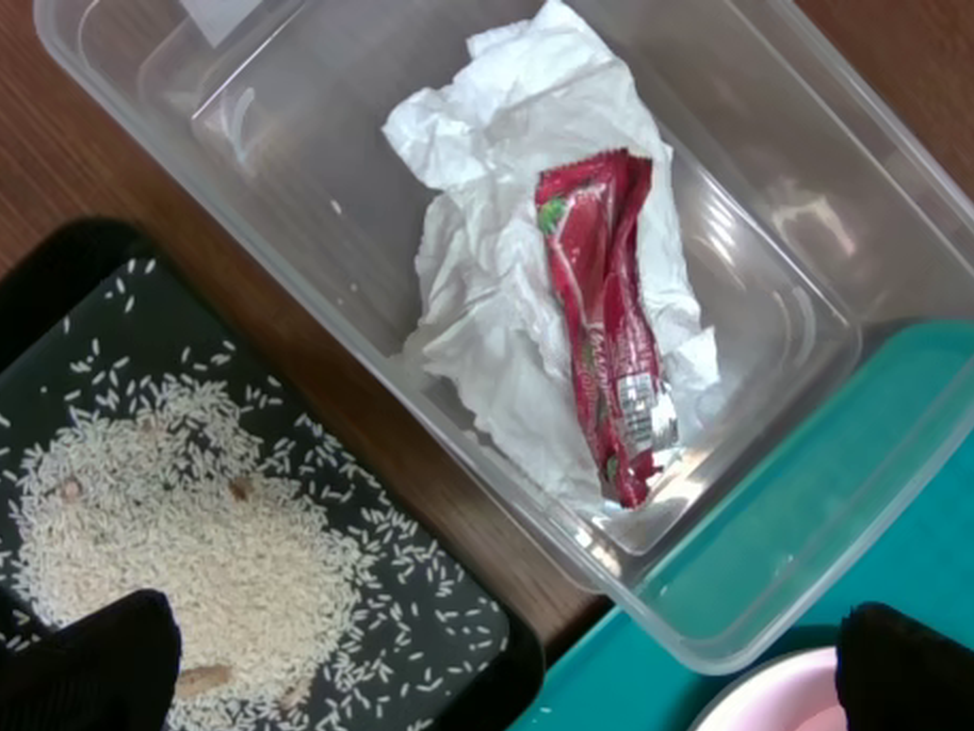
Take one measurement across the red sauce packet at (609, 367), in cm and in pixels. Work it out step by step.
Physical span ≈ 13.5 cm
Endpoints: (591, 159), (622, 504)
Span in pixels = √((622 − 591)² + (504 − 159)²) = 346 px
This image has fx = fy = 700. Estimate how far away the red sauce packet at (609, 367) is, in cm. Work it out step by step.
Distance from the camera = focal length × physical span ÷ span in pixels = 700 × 13.5 ÷ 346 = 27.3 cm
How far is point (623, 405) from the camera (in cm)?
27.2
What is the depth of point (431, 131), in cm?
30.4
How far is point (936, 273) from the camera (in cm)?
27.1
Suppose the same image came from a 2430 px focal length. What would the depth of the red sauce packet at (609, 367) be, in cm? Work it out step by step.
Distance from the camera = focal length × physical span ÷ span in pixels = 2430 × 13.5 ÷ 346 = 94.8 cm
